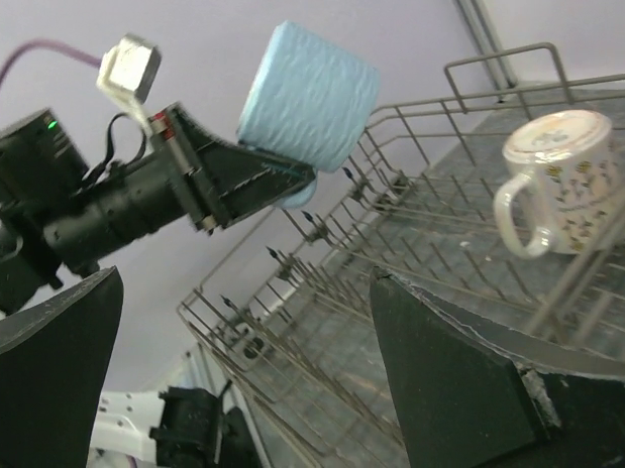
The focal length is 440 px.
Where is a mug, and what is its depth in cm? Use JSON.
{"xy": [564, 183], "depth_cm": 39.4}
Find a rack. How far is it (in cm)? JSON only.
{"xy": [592, 301], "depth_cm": 43.4}
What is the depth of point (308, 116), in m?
0.308
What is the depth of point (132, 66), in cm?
31.1
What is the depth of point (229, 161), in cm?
32.9
